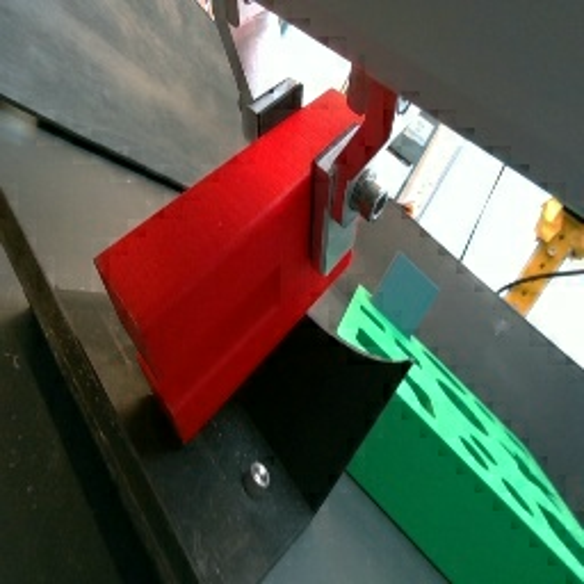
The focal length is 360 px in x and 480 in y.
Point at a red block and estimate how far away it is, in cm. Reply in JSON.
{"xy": [211, 284], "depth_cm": 10.1}
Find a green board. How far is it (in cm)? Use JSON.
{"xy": [464, 487], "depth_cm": 20.1}
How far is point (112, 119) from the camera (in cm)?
32.4
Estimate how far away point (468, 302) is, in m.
0.532
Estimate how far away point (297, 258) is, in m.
0.132
